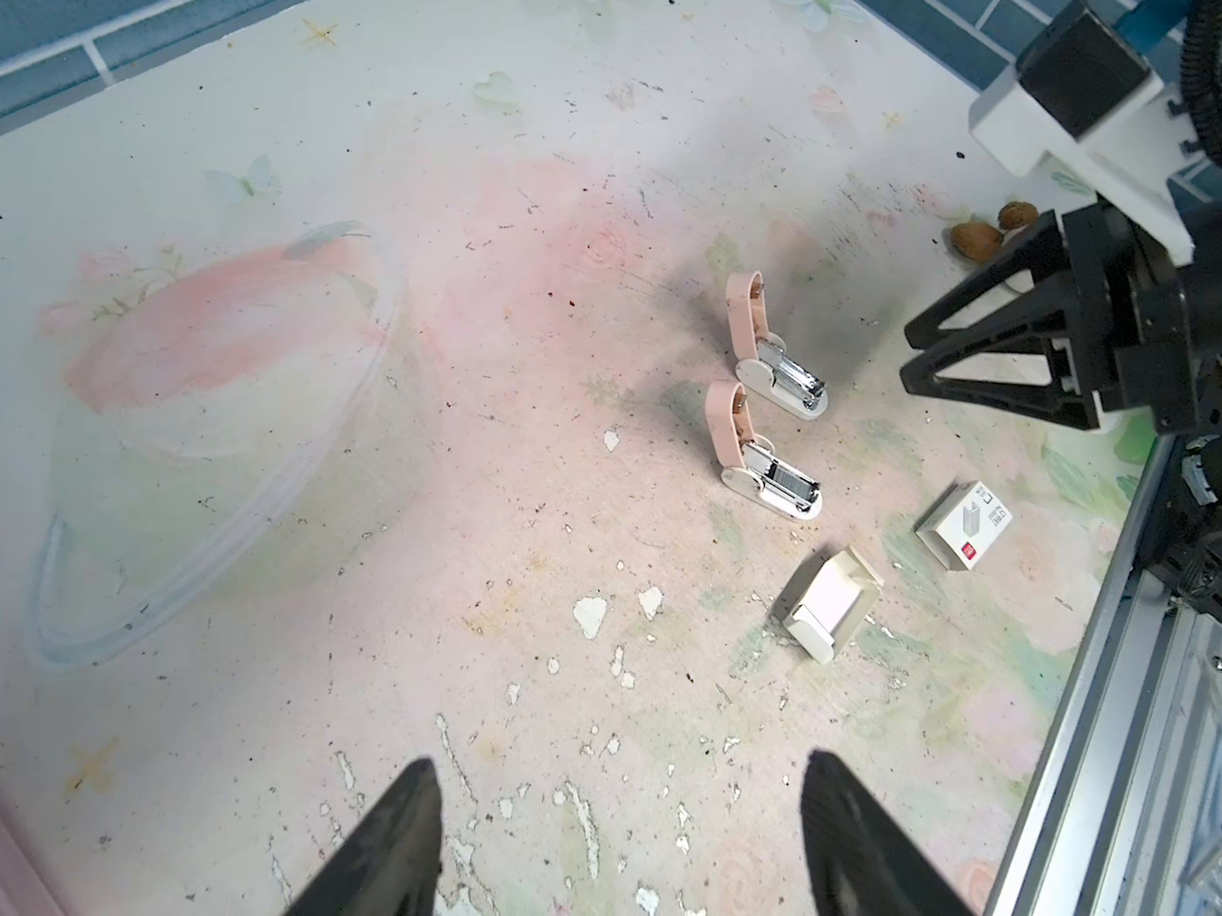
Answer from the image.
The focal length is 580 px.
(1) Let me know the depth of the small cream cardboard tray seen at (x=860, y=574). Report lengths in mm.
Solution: 361
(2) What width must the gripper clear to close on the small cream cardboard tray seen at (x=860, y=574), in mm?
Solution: 39
